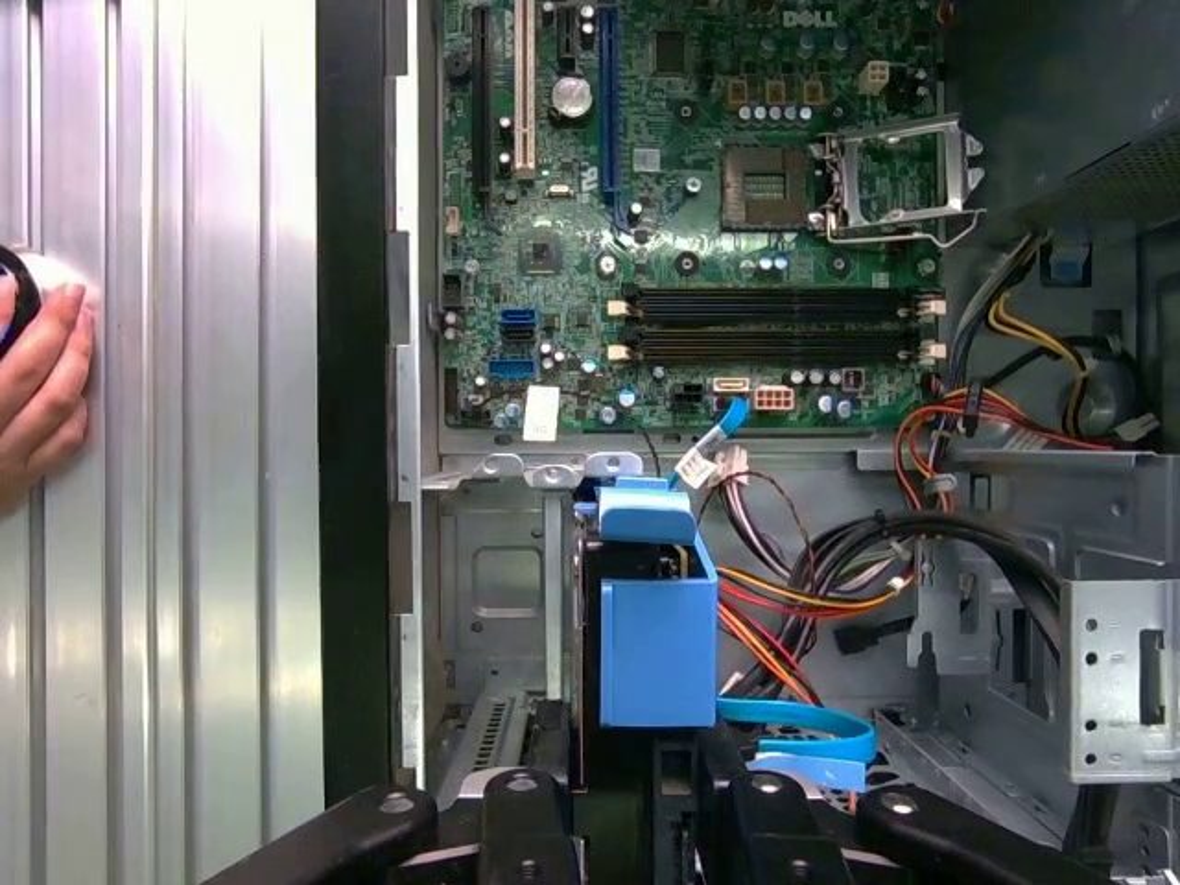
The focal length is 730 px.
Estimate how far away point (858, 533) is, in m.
0.32
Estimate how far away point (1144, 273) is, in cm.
36.4
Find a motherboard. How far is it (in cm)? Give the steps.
Pixel: (657, 259)
Endpoints: (443, 215), (932, 215)
Apparent size = 932 - 443 = 489 px
Real size: about 23.1 cm
Depth = focal length * real size / apparent size = 730 * 23.1 / 489 = 34.5 cm
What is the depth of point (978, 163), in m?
0.33
